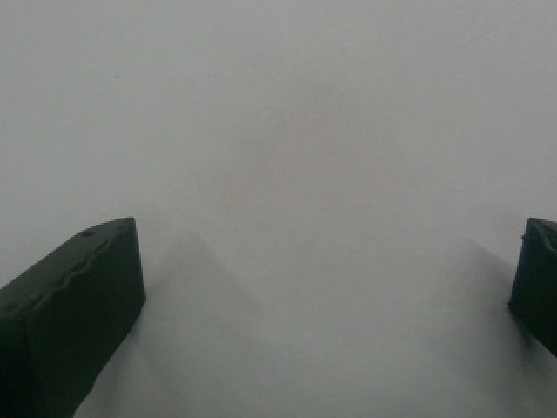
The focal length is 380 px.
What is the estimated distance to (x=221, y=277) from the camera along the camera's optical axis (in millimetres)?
99

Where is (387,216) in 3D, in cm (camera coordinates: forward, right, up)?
(10.5, 3.1, -0.2)

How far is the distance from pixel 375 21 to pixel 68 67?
11.0cm

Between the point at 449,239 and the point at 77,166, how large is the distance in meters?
0.109

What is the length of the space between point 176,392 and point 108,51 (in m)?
0.114

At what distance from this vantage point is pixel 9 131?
120mm

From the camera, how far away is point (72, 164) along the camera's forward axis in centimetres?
11.4

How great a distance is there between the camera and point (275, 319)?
0.095m

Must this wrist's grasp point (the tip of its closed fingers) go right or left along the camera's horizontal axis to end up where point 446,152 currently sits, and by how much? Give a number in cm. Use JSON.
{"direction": "right", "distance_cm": 3.8}

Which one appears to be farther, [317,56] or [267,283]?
[317,56]

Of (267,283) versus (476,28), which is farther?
(476,28)

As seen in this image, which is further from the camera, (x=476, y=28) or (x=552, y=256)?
(x=476, y=28)

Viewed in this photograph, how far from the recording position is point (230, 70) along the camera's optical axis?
0.130m

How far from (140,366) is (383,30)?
134 millimetres

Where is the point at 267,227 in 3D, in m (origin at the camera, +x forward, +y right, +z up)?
(0.105, -0.003, -0.005)

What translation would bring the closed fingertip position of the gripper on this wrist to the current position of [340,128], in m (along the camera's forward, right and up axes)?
(0.006, 0.006, 0.032)

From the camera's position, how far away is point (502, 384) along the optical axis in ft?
0.284

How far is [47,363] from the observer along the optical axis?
0.056 meters

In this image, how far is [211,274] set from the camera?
10.0cm

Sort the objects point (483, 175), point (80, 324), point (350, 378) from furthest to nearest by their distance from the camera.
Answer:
point (483, 175) > point (350, 378) > point (80, 324)

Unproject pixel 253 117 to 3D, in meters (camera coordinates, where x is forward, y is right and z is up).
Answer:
(0.121, -0.008, 0.029)

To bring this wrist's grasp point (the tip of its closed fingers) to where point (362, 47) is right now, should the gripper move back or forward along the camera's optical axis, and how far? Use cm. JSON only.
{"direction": "forward", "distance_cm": 2.2}

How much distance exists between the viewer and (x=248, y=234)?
0.104m

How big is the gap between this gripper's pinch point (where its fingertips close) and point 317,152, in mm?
24

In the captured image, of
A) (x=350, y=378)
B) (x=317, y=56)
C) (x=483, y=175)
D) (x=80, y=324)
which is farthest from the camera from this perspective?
(x=317, y=56)

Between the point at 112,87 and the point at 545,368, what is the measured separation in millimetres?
148
